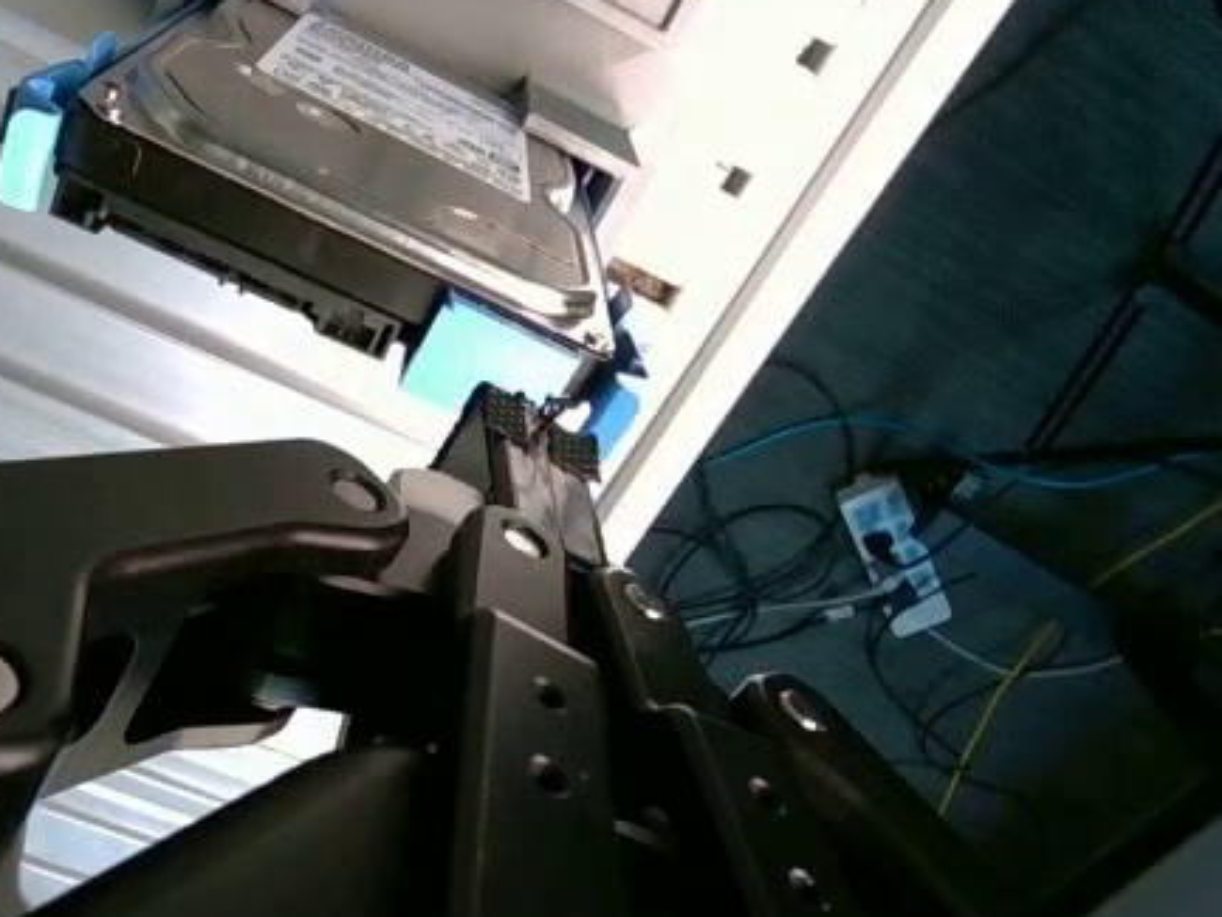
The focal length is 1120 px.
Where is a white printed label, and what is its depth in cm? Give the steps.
Location: (320, 57)
Opposite edges: (283, 40), (526, 159)
Size in the image = √((526 - 283)² + (159 - 40)²) = 271 px
Physical size ≈ 6.0 cm
Distance from the camera = focal length · physical size / size in the image = 1120 · 6.0 / 271 = 24.8 cm
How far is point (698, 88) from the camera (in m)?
0.313
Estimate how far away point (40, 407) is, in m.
0.377
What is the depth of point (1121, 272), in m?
1.140
